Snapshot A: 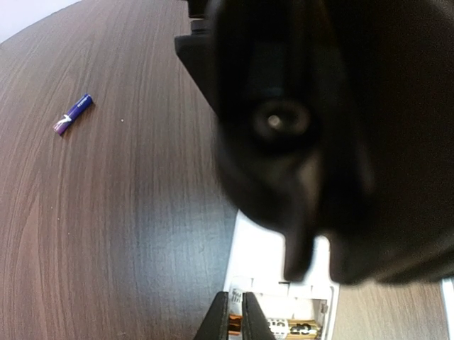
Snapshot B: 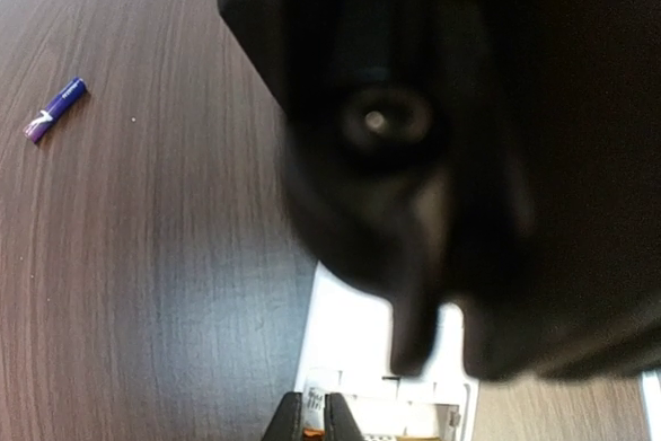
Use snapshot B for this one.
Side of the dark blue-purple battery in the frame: left.
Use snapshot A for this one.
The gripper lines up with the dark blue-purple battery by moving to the left.
